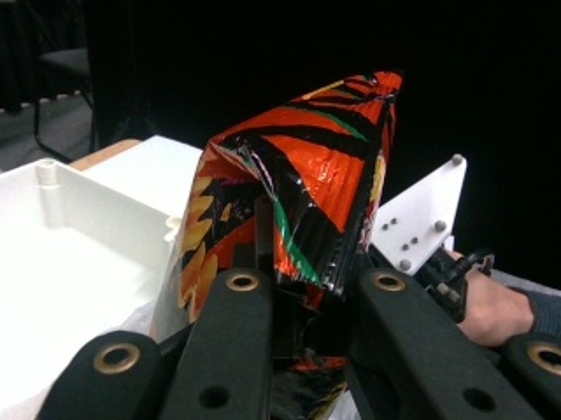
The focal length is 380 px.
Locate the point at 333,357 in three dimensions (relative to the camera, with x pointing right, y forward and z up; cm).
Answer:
(1.2, 8.5, -3.3)

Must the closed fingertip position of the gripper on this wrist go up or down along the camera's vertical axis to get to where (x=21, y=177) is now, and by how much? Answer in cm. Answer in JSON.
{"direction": "up", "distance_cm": 4.0}

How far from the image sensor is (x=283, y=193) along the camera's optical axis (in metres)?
0.09

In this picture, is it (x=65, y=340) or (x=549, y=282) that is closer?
(x=65, y=340)

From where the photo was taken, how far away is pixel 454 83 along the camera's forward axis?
108.8 centimetres

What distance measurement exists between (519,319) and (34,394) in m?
0.36

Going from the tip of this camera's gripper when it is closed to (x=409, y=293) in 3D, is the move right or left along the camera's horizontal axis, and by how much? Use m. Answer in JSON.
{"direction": "right", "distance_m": 0.022}

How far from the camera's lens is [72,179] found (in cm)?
37.9

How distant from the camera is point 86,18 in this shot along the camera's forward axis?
1258 millimetres

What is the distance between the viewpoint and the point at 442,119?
1139 mm

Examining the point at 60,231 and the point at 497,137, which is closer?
the point at 60,231

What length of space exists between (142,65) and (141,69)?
1.5 cm

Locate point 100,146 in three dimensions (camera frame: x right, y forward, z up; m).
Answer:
(-0.745, 1.530, 0.265)

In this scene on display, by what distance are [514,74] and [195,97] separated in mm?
1021

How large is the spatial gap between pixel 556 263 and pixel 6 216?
1364mm

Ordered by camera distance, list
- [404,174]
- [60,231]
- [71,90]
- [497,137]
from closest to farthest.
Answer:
[60,231]
[497,137]
[404,174]
[71,90]

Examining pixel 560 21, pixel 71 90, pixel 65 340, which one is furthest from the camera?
pixel 71 90

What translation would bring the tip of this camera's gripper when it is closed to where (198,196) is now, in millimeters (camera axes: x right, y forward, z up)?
(-31, 15, 12)

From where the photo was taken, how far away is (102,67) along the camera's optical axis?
137.1 centimetres

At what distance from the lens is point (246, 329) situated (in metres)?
0.06

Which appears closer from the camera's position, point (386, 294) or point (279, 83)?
point (386, 294)

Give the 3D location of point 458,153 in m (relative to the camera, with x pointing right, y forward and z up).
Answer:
(0.526, 1.159, 0.169)

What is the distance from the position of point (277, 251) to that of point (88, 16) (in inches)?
59.39

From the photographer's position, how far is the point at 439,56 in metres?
1.07

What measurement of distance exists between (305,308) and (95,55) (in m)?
1.54

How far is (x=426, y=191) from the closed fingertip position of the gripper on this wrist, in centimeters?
15.5

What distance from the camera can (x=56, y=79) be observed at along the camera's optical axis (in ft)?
7.45
